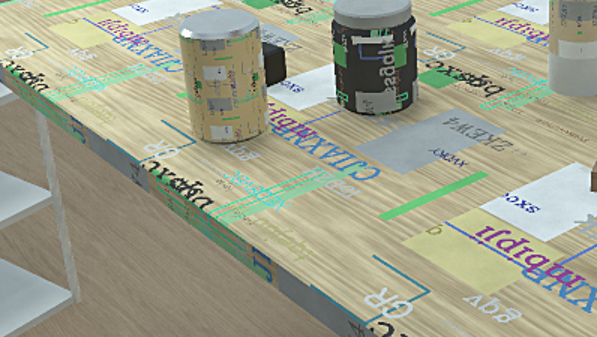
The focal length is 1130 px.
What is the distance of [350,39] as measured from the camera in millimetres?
1058

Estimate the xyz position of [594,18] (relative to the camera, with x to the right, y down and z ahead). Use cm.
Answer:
(28.2, -14.3, 105.6)

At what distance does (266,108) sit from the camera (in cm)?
107.1

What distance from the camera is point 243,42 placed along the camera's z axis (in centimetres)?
102.0

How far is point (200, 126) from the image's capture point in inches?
41.76

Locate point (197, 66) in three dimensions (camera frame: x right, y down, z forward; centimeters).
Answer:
(-9.1, -9.2, 102.9)

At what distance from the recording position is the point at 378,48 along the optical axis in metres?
1.053

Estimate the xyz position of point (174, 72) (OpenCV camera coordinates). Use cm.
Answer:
(-13.2, -10.3, 123.1)

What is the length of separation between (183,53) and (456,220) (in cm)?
30.5

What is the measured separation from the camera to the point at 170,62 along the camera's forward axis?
1.260m

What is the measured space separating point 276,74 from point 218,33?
0.171 metres

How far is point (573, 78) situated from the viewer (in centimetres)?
108.6

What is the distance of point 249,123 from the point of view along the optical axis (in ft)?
3.461

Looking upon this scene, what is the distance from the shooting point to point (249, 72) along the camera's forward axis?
1036mm
